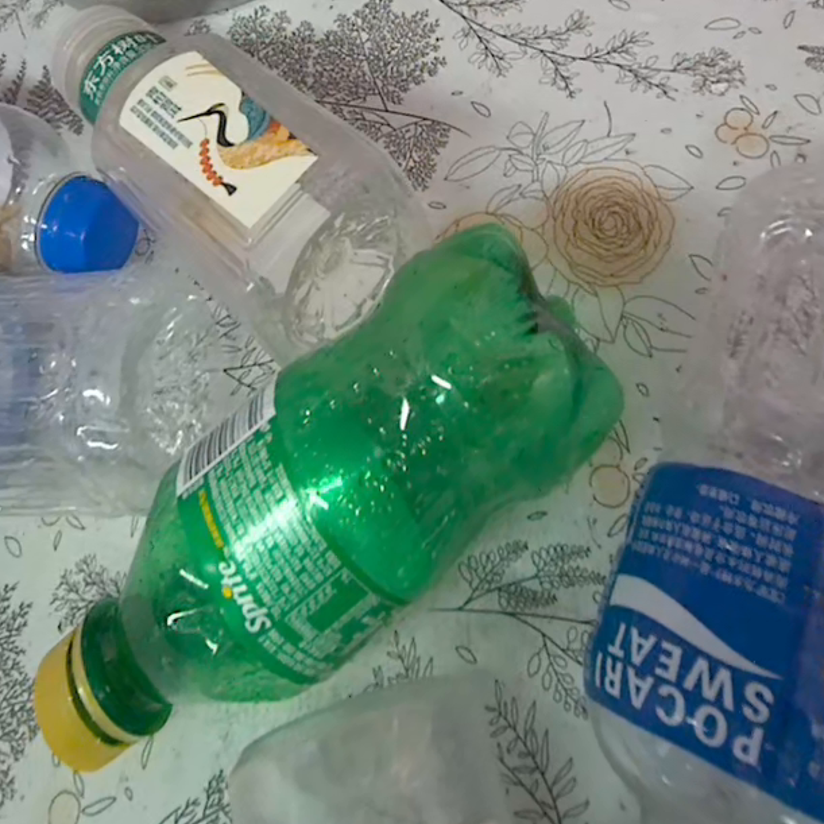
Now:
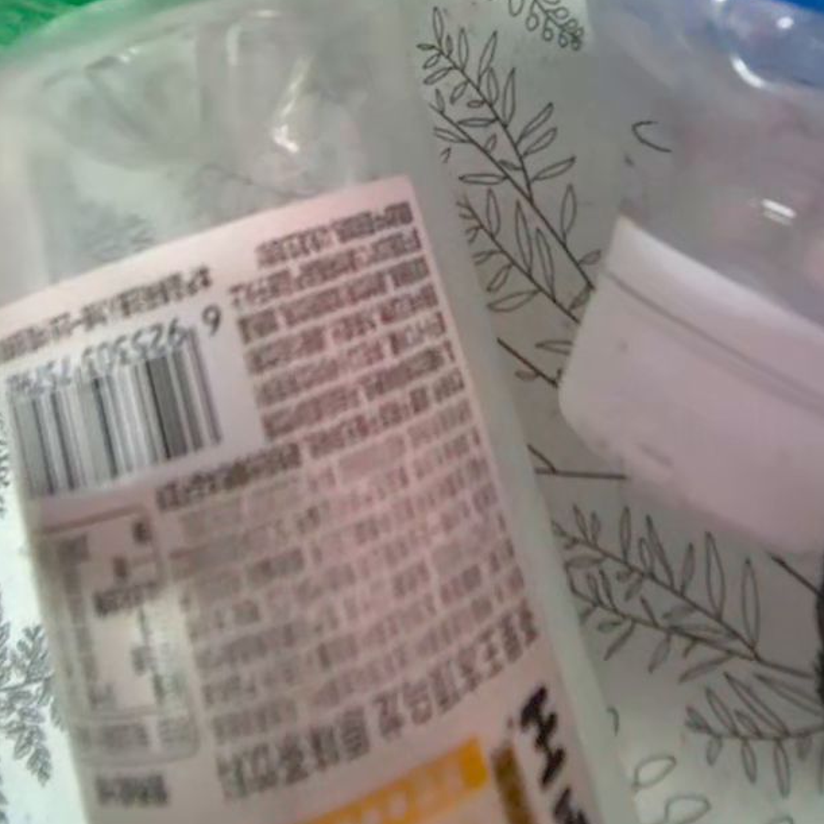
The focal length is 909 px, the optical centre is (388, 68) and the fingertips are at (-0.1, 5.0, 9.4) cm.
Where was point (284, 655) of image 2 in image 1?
out of view
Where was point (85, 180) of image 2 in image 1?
[311, 815]
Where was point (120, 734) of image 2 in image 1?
out of view
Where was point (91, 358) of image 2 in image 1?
out of view
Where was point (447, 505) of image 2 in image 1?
out of view
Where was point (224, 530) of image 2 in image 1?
out of view
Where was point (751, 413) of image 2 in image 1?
out of view
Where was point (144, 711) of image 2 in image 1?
out of view
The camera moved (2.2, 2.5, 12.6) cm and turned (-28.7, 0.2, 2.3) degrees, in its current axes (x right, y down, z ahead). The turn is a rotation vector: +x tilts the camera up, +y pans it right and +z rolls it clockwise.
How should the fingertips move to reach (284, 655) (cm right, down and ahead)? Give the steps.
In image 1: out of view, so can't triangulate
Estimated depth ≈ 8.2 cm
Right of the camera ≈ -0.9 cm
Down from the camera ≈ 4.9 cm
From the fingertips = (right, down, depth) - fingertips = (-0.9, 4.9, 8.2) - (-0.1, 5.0, 9.4) = (-0.8, -0.1, -1.2) cm
Between the fingers? yes
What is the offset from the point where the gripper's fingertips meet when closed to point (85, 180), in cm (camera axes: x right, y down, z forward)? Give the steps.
In image 1: (311, 815)
Lens distortion: small
Corrected for the turn = (311, 815) rotated by (28.7, -0.2, -2.3) degrees = (340, 242)
Parallax in x = 340 - 85 = 255 px
Pixels from centre = 340 - 388 = -48 px
Depth = (focal length × move right - pixels from centre × move ahead) / parallax = (909 × 2.2 - (-48) × 12.6) / 255 = (1999.8 - (-604.8)) / 255 = 2604.6 / 255 = 10.2 cm
Right of the camera = (x - centre x) × depth / focal length = (85 - 388) × 10.2 / 909 = -3.4 cm
Down from the camera = (y - centre y) × depth / focal length = (180 - 68) × 10.2 / 909 = 1.3 cm
From the fingertips = (right, down, depth) - fingertips = (-3.4, 1.3, 10.2) - (-0.1, 5.0, 9.4) = (-3.3, -3.7, 0.8) cm
Between the fingers? no
